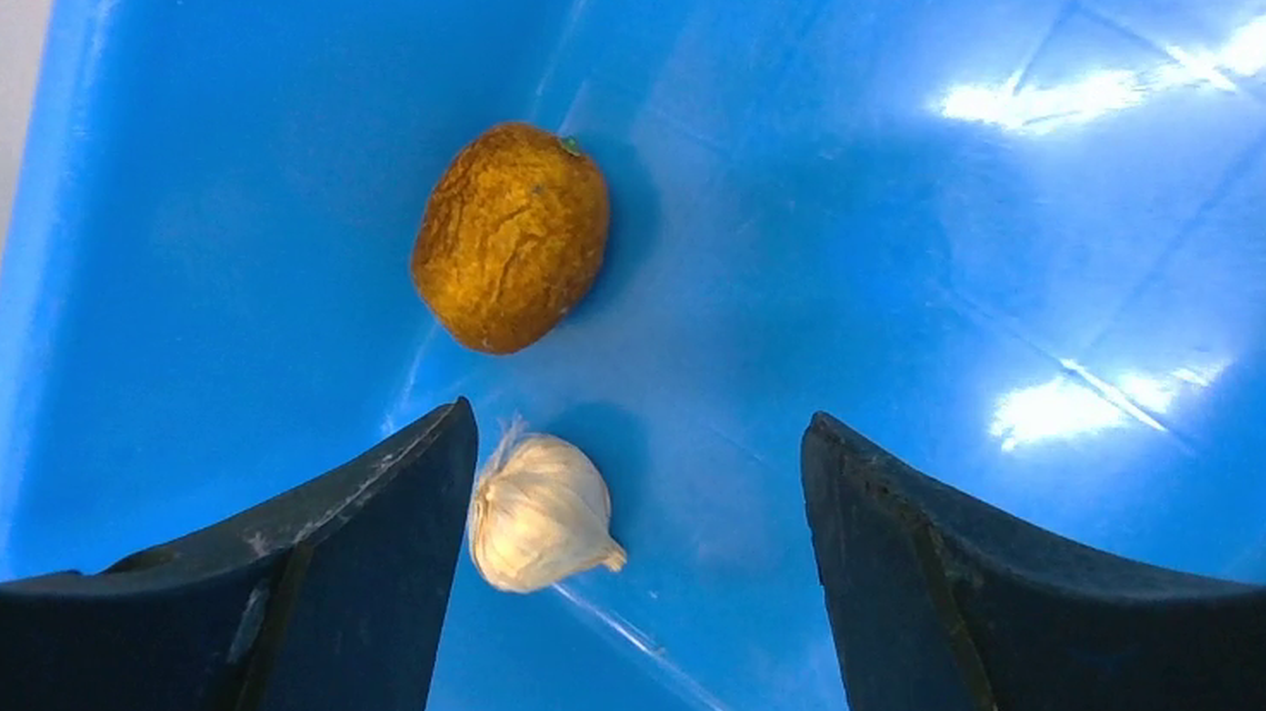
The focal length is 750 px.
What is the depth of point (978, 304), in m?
0.203
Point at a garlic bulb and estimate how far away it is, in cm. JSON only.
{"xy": [538, 517], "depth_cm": 22.0}
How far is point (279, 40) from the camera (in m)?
0.160
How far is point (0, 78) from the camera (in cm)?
29.7
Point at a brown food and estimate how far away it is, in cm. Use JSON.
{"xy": [514, 225], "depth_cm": 20.0}
